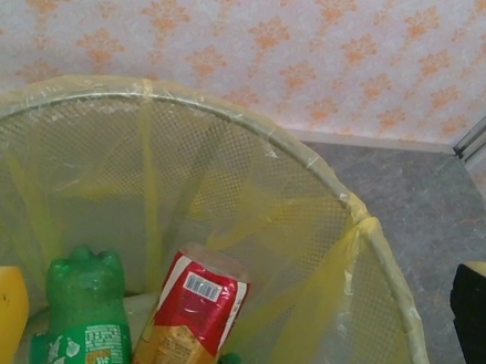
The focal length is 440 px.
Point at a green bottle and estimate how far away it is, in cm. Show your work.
Position in the image: (86, 325)
Edges: (50, 318), (126, 318)
Size in pixels = 126 − 50 = 76 px
True size ≈ 5.6 cm
Depth = focal length × true size ÷ size in pixels = 440 × 5.6 ÷ 76 = 32.4 cm
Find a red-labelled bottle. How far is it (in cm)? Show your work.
Position in the image: (194, 318)
Edges: (157, 307), (226, 338)
Size in pixels = √((226 − 157)² + (338 − 307)²) = 76 px
True size ≈ 5.3 cm
Depth = focal length × true size ÷ size in pixels = 440 × 5.3 ÷ 76 = 30.7 cm
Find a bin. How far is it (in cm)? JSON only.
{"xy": [247, 180], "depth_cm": 29.6}
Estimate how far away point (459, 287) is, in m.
0.090
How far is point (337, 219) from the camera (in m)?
0.257
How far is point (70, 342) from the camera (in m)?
0.304
